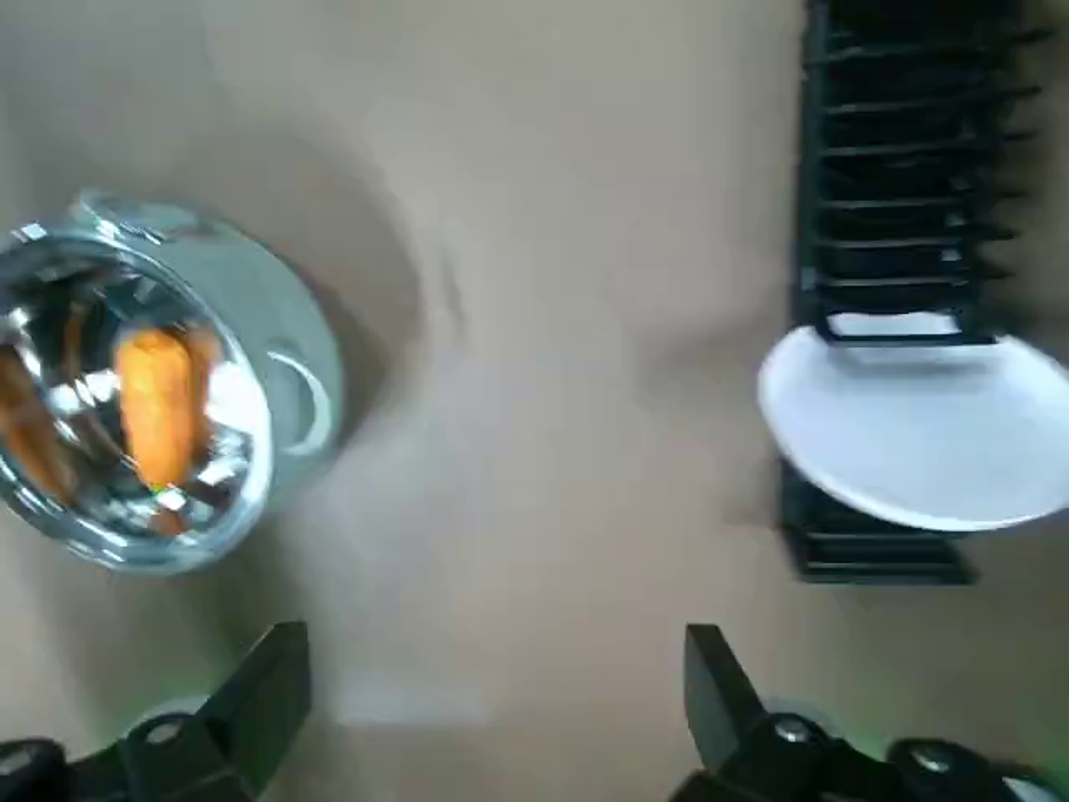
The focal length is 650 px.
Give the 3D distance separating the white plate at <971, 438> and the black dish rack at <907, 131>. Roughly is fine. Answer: Just about 197 mm.
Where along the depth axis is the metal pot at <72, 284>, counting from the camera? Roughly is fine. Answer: Estimated at 471 mm.
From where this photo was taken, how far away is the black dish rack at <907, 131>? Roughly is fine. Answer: About 406 mm from the camera.
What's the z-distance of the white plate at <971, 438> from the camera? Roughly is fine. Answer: Estimated at 394 mm.
